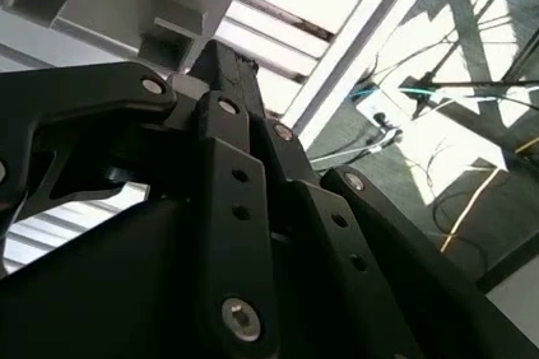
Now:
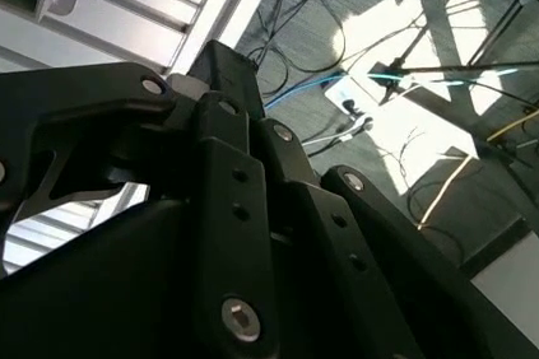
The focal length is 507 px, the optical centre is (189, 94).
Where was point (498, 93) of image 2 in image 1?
[527, 107]
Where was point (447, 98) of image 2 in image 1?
[477, 112]
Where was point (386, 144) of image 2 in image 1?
[414, 156]
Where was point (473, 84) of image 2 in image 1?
[502, 99]
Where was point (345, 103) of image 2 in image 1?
[376, 116]
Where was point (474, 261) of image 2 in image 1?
[497, 270]
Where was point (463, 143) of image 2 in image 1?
[490, 154]
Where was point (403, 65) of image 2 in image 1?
[433, 79]
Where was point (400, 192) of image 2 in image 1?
[426, 202]
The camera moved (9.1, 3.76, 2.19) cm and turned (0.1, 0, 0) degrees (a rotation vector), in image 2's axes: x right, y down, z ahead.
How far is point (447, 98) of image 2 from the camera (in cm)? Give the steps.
Match in image 1: (477, 112)
Lens distortion: small
Without the rotation = (477, 112) rotated by (-0.1, 0, 0) degrees = (477, 113)
Disparity in x = 477 - 447 = 30 px
Pixels from centre = 477 - 189 = 288 px
Depth = (focal length * move right - pixels from centre * move ahead) / disparity = (507 * 9.1 - 288 * 2.19) / 30 = (4613.7 - 630.72) / 30 = 3982.98 / 30 = 132.8 cm
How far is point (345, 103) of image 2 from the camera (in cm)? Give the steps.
Match in image 1: (376, 116)
Lens distortion: small
Without the rotation = (376, 116) rotated by (-0.1, 0, 0) degrees = (376, 117)
Disparity in x = 376 - 345 = 31 px
Pixels from centre = 376 - 189 = 187 px
Depth = (focal length * move right - pixels from centre * move ahead) / disparity = (507 * 9.1 - 187 * 2.19) / 31 = (4613.7 - 409.53) / 31 = 4204.17 / 31 = 135.6 cm
